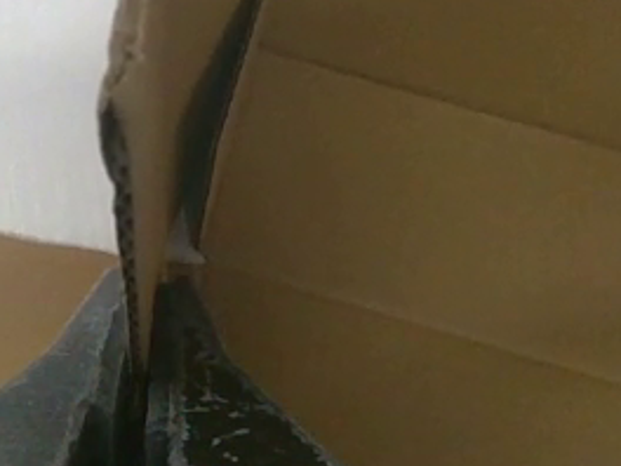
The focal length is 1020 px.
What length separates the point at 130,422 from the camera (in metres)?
0.096

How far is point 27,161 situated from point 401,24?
94 millimetres

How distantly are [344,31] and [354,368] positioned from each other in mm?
78

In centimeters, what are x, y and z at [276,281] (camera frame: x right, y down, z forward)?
(-0.8, 1.1, 23.5)

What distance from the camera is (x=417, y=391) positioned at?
235 millimetres

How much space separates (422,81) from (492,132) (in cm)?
2.2

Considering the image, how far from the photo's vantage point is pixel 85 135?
0.793ft

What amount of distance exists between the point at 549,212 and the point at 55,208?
0.120 m

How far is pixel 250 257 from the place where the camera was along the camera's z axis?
0.235 metres

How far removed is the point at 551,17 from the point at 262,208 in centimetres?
7.8

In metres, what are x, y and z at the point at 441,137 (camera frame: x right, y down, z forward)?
(0.032, -0.024, 0.256)

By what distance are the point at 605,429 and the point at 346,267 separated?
0.069 metres

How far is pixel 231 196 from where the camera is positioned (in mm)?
236

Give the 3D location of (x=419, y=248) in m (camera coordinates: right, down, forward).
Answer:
(0.025, 0.003, 0.247)

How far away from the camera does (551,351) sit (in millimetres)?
247

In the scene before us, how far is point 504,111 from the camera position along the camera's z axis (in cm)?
25.8

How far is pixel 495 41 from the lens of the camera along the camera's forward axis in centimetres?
23.9

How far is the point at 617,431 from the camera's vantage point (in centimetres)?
24.4
